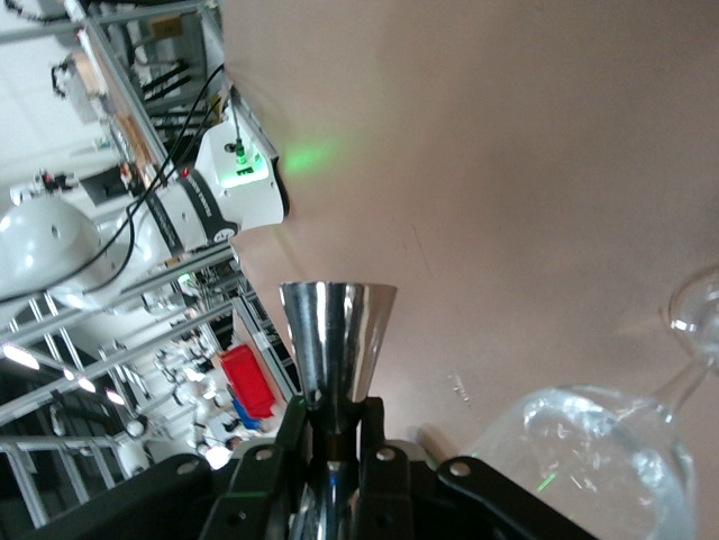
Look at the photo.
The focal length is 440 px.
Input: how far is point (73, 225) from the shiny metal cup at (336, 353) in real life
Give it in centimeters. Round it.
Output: 59 cm
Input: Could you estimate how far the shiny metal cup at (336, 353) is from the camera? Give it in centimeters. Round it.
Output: 14 cm
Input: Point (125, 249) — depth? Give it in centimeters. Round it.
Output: 65 cm
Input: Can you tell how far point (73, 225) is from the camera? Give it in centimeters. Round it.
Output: 58 cm
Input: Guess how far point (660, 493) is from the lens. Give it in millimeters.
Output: 155 mm
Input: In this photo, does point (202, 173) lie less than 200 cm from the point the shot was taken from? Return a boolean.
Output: true
